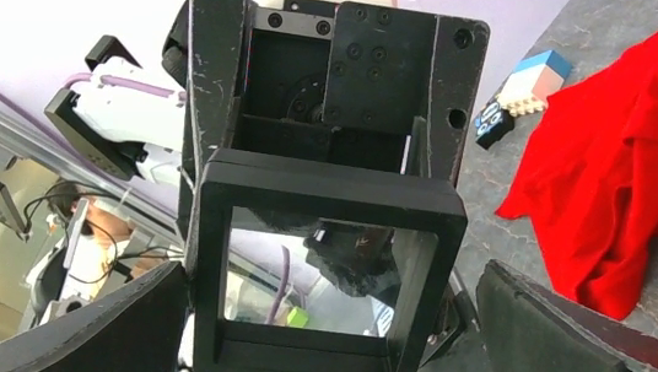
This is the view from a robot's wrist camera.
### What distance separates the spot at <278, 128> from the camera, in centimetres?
I'd say 22.3 centimetres.

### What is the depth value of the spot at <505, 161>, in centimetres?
It's 60.8 centimetres away.

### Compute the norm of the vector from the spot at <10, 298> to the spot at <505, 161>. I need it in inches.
About 199.9 inches, straight-line.

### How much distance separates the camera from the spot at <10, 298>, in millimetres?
Around 4595 millimetres.

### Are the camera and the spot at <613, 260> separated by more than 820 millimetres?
No

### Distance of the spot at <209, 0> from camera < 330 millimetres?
Yes

